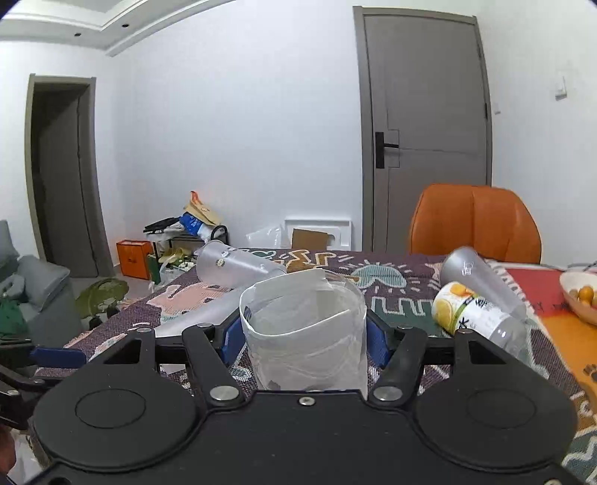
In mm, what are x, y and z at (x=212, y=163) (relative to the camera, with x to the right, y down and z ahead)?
(-687, -618, 1911)

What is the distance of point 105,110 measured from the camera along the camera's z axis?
1939 millimetres

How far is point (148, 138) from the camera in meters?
1.941

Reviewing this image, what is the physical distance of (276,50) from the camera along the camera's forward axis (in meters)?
1.560

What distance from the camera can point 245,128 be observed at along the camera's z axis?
178.2 cm

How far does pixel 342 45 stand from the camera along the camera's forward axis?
4.804 ft

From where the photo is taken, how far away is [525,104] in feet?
2.997

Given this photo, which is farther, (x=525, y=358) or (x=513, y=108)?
(x=513, y=108)

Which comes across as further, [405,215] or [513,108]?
[405,215]

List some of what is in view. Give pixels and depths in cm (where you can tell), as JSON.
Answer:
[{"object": "orange-printed bottle", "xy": [466, 310], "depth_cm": 28.5}, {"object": "grey door", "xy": [425, 123], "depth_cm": 151.1}, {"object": "frosted white cup", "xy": [304, 328]}, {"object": "orange chair", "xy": [474, 224], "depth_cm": 79.0}]

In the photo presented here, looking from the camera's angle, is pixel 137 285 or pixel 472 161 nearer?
pixel 472 161

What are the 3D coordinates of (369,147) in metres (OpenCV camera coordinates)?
(0.400, -0.625, 1.644)

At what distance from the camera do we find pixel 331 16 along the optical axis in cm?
140.4

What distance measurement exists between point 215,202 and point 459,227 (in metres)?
1.702

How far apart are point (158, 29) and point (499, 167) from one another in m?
2.867

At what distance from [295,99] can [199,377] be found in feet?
6.184

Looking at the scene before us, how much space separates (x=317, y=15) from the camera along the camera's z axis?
1421 millimetres

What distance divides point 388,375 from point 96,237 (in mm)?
3014
